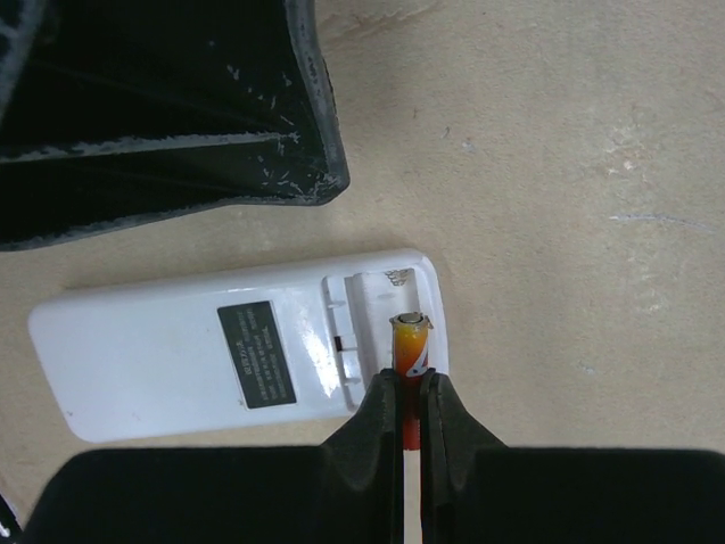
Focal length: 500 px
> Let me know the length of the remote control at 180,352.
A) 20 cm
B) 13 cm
B) 13 cm
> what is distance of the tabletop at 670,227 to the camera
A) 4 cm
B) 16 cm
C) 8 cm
B) 16 cm
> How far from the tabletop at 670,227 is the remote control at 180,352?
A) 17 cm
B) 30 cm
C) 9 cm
A) 17 cm
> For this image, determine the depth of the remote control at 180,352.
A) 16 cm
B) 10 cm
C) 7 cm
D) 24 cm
A) 16 cm
